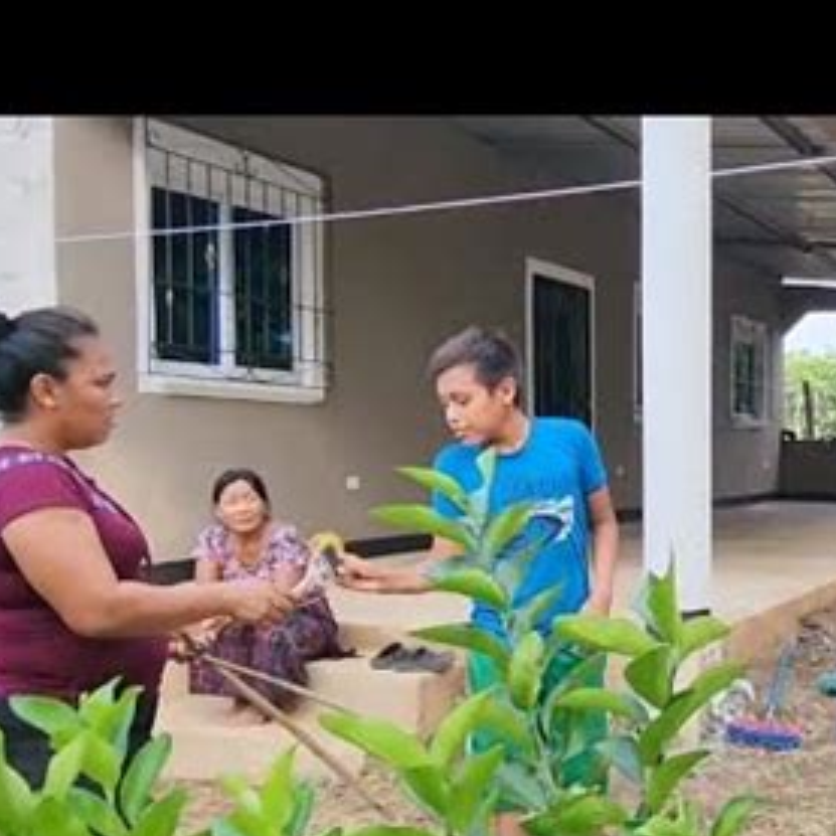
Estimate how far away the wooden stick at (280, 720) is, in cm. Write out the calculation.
Opposite edges: (178, 638), (397, 816)
Physical size ≈ 20.9 cm
Size in the image = √((397 - 178)² + (816 - 638)²) = 282 px
Focal length ≈ 1440 px
Depth = focal length · physical size / size in the image = 1440 · 20.9 / 282 = 106.7 cm
